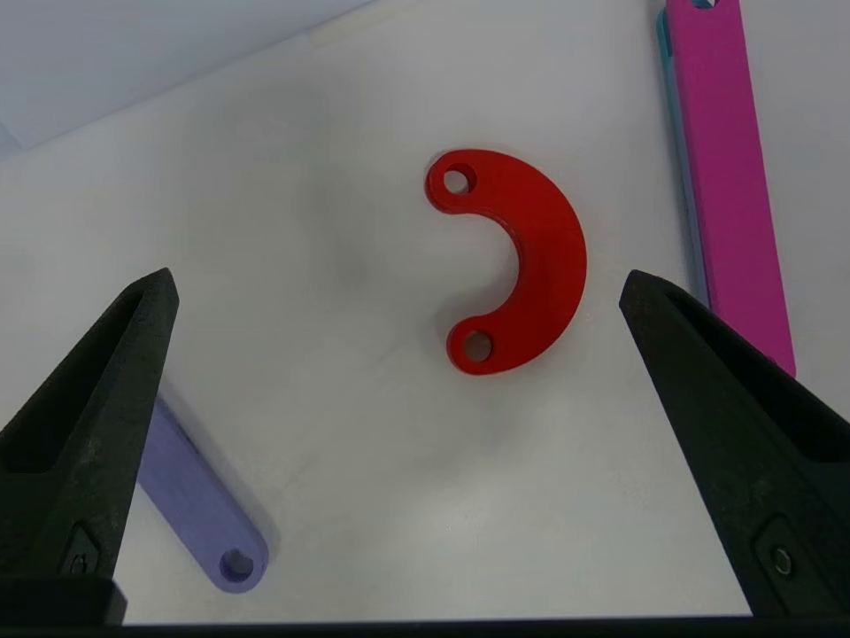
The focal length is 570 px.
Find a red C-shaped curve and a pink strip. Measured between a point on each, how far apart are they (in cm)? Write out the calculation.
Red C-shaped curve: pixel (513, 196), depth ≈ 17.2 cm
Pink strip: pixel (707, 29), depth ≈ 17.1 cm
Offset in the image plane ≈ 7.7 cm
Depth offset = 17.2 - 17.1 = 0.1 cm
Total distance = √(offset in the image plane² + depth offset²) = √(7.7² + 0.1²) = 7.7 cm
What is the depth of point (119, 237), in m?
0.181
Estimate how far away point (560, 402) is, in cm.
17.5
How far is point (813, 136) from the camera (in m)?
0.179
